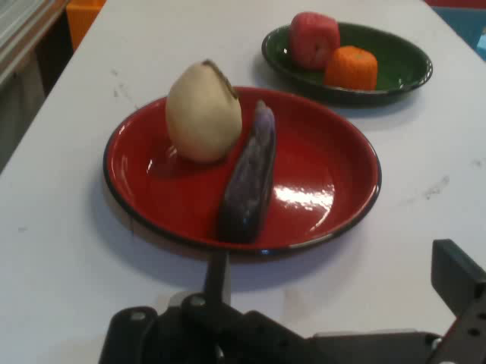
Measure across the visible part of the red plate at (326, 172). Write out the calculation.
Actual size ≈ 23.5 cm
Edges: (105, 153), (380, 184)
Size in the image = √((380 − 105)² + (184 − 153)²) = 277 px
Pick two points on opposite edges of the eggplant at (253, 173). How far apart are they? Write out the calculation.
Actual size ≈ 3.3 cm
Edges: (235, 168), (272, 180)
Size in the image = √((272 − 235)² + (180 − 168)²) = 39 px
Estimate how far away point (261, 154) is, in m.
0.41
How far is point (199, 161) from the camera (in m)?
0.44
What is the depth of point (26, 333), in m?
0.29
